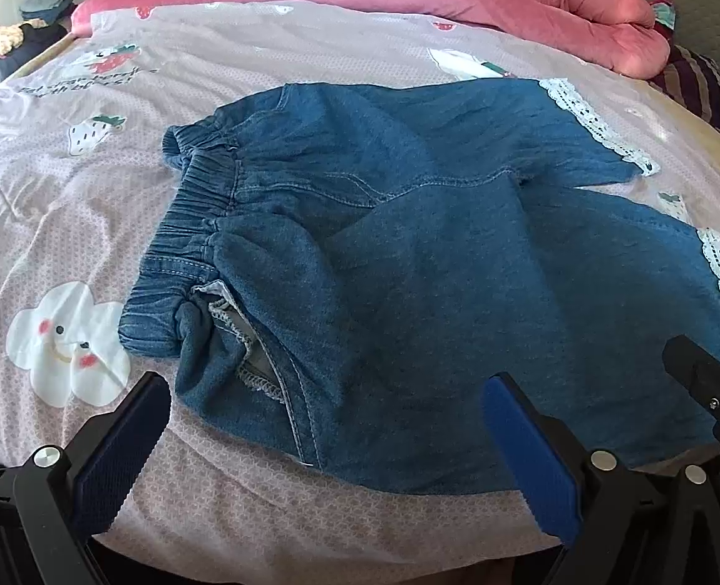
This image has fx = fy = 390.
(1) The surface at x=143, y=228 — depth, in centimeters?
Solution: 22 centimetres
(2) How far from the camera would you say the surface at x=159, y=96 is, in centimeters?
Solution: 34 centimetres
(3) Quick sanity check: the surface at x=406, y=408 more than 7.6 centimetres out from the camera? Return a boolean.
Solution: True
(4) Where along the depth axis is the surface at x=123, y=44, counting from the camera, in centimeters?
Solution: 48 centimetres
(5) Please report the distance between the lens and the surface at x=105, y=360. Use centimeters.
Solution: 17 centimetres
(6) Please tell me the depth of the surface at x=195, y=262 as seen from the camera. Use centimeters.
Solution: 17 centimetres
(7) Could you estimate how far the surface at x=99, y=78 is from the camera, in centimeters?
Solution: 38 centimetres
(8) How far from the surface at x=105, y=360 is the surface at x=123, y=44, in centimeters?
Solution: 62 centimetres
